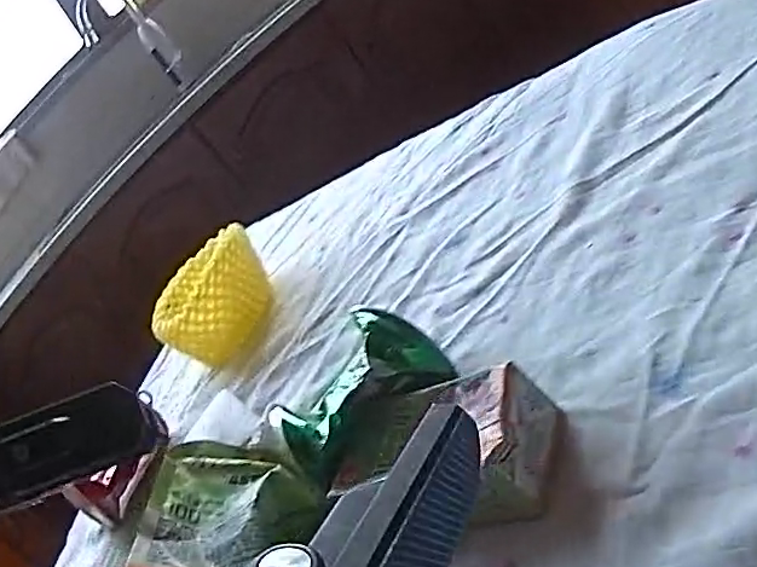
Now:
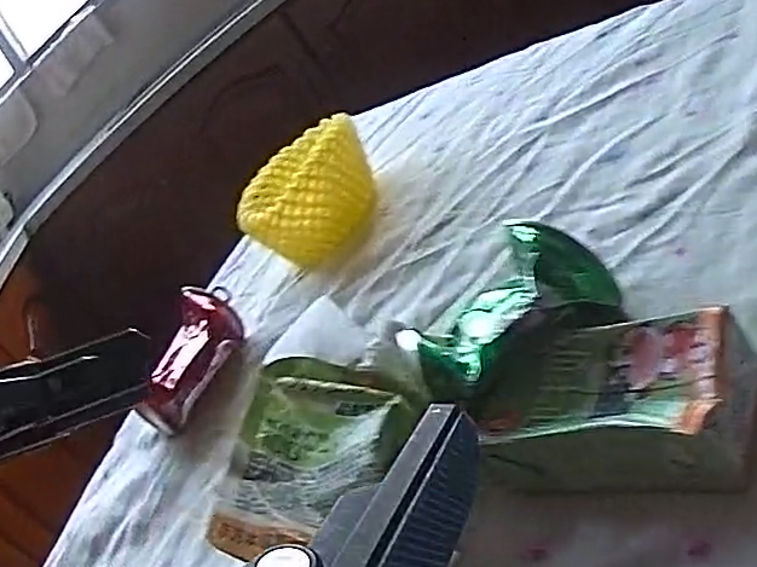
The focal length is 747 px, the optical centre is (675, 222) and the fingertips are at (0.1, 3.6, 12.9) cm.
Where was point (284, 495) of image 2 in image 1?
[185, 550]
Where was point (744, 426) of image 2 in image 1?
[539, 462]
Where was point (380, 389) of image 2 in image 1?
[264, 461]
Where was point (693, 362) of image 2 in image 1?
[486, 410]
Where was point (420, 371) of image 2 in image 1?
[285, 442]
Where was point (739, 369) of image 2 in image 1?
[530, 414]
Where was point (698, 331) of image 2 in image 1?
[491, 385]
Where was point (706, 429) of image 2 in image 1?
[495, 466]
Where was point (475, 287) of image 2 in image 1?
[346, 369]
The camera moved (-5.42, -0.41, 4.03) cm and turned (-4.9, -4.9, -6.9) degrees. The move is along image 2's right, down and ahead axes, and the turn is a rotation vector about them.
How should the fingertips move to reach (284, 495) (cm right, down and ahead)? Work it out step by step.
Match in image 1: (185, 550)
Lens distortion: too large to triangulate
Depth ≈ 20.5 cm
Right of the camera ≈ -12.6 cm
Down from the camera ≈ 8.8 cm
From the fingertips = (right, down, depth) − fingertips = (-12.6, 8.8, 20.5) − (0.1, 3.6, 12.9) = (-12.7, 5.2, 7.6) cm
Between the fingers? no
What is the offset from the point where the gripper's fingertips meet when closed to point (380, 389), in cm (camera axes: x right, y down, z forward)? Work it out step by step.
Match in image 1: (264, 461)
Lens distortion: too large to triangulate
Depth ≈ 27.5 cm
Right of the camera ≈ -11.7 cm
Down from the camera ≈ 6.6 cm
From the fingertips = (right, down, depth) − fingertips = (-11.7, 6.6, 27.5) − (0.1, 3.6, 12.9) = (-11.8, 3.0, 14.6) cm
Between the fingers? no
